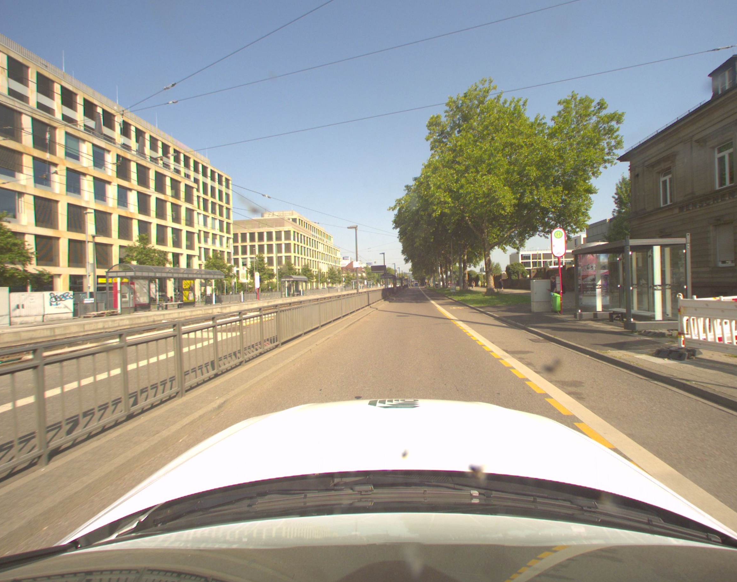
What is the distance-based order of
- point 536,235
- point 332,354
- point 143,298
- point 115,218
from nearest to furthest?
1. point 332,354
2. point 143,298
3. point 536,235
4. point 115,218

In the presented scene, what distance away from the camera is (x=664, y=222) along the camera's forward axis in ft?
56.6

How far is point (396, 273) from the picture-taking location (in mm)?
51986

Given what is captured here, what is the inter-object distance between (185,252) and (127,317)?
119 feet

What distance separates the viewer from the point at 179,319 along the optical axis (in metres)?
18.9

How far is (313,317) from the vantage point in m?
9.20

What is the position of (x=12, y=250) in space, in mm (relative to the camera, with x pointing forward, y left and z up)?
(25047, 26600, 3025)

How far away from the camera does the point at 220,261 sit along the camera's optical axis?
1908 inches

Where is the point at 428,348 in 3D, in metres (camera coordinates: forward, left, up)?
(7.60, -1.52, -1.40)

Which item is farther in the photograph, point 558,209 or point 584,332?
point 558,209

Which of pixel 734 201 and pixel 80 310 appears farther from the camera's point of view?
pixel 80 310

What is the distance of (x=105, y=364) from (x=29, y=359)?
5824 mm

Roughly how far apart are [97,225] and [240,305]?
23306 millimetres

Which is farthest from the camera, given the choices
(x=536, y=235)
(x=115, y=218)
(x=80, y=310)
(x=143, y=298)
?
(x=115, y=218)

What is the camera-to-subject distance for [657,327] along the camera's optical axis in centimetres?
754

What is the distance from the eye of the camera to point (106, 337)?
13.4 meters

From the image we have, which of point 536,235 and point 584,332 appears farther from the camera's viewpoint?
point 536,235

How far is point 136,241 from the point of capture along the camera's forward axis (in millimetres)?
42061

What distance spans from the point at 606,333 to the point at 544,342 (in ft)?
5.72

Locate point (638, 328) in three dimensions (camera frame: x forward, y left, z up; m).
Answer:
(7.60, -7.08, -0.97)

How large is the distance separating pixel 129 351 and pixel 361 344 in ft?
17.0

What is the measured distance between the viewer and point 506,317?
12863 mm

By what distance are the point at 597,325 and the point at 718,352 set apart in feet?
14.8
